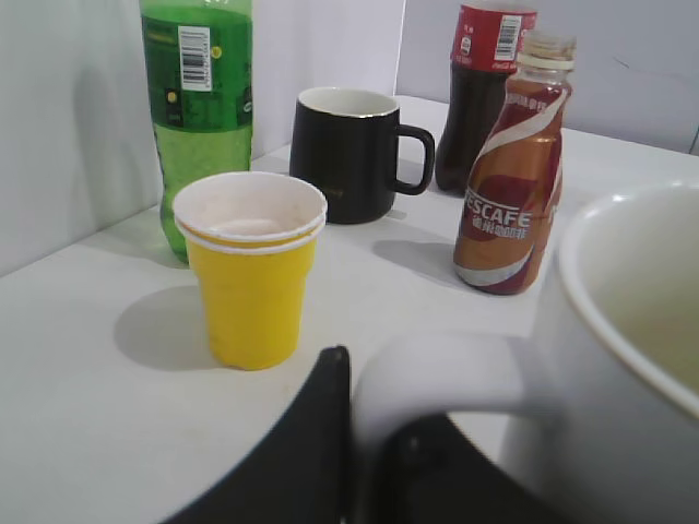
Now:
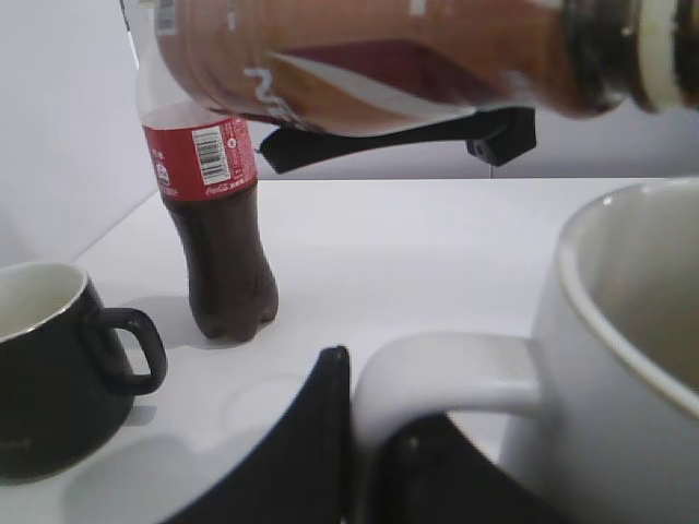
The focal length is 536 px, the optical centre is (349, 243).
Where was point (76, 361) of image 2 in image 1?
[382, 152]
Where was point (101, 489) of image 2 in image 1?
[374, 240]
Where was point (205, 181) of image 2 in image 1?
[496, 57]
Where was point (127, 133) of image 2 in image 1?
[384, 42]
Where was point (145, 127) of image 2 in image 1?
[466, 7]
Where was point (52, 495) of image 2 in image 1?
[342, 234]
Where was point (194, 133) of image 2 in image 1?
[504, 17]
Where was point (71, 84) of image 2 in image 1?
out of view
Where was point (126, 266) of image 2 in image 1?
hidden
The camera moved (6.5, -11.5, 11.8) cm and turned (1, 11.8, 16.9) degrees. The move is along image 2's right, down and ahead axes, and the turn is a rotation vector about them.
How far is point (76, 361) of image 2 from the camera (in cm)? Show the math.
In image 1: (382, 152)
Lens distortion: small
Without the rotation = (382, 152) rotated by (-1, -11.8, -16.9) degrees = (246, 171)
Shift in y = 171 - 361 = -190 px
Pixels from centre = 171 - 243 = -72 px
Depth = (focal length * move down - pixels from centre * move ahead) / shift = (536 * (-11.5) - (-72) * 11.8) / (-190) = (-6164 - (-849.6)) / (-190) = -5314.4 / (-190) = 28.0 cm
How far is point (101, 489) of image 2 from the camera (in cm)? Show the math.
In image 1: (374, 240)
Lens distortion: small
Without the rotation = (374, 240) rotated by (-1, -11.8, -16.9) degrees = (264, 258)
Shift in y = 258 - 489 = -231 px
Pixels from centre = 258 - 243 = 15 px
Depth = (focal length * move down - pixels from centre * move ahead) / shift = (536 * (-11.5) - 15 * 11.8) / (-231) = (-6164 - 177) / (-231) = -6341 / (-231) = 27.5 cm
